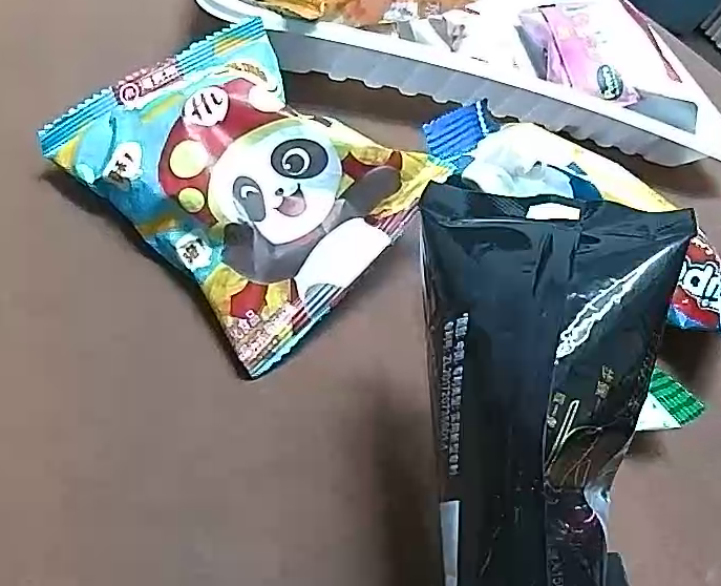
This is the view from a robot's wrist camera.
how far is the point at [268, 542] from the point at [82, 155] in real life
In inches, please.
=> 4.6 inches.
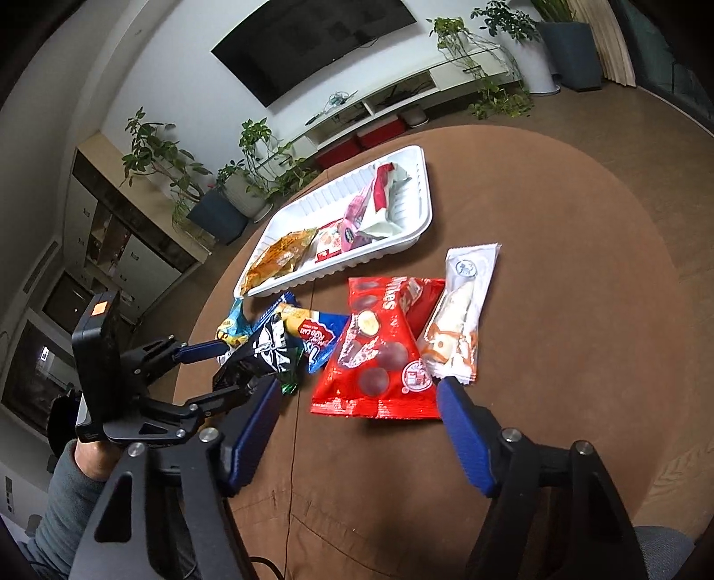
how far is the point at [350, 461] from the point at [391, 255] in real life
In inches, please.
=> 7.1 inches.
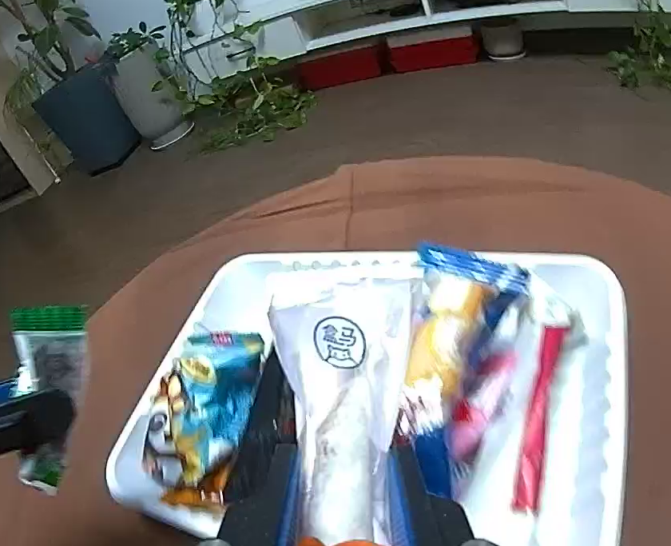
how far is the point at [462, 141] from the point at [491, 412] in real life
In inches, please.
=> 50.1 inches.
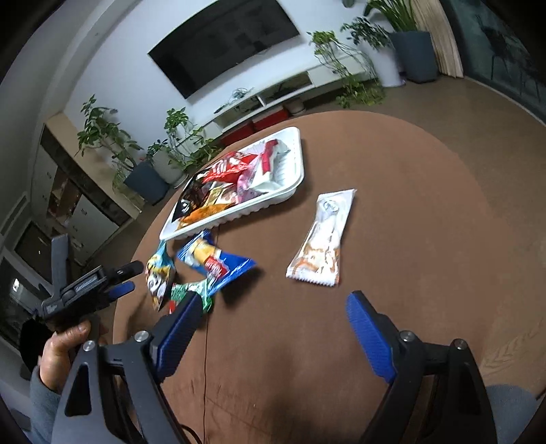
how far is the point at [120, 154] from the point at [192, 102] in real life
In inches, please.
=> 40.5 inches.
